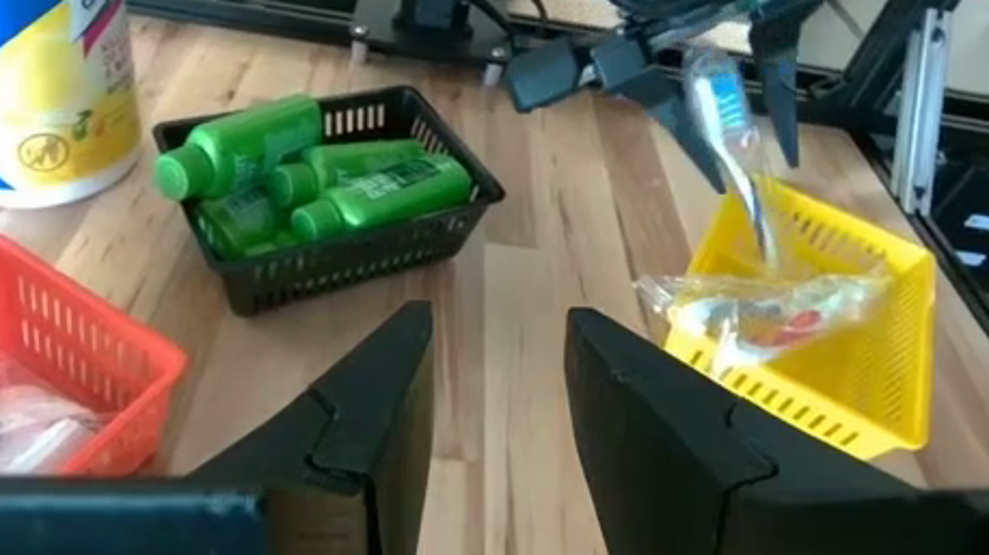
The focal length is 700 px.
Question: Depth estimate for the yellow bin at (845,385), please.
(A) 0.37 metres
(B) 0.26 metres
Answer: (A) 0.37 metres

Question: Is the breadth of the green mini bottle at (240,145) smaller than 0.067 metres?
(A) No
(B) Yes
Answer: (B) Yes

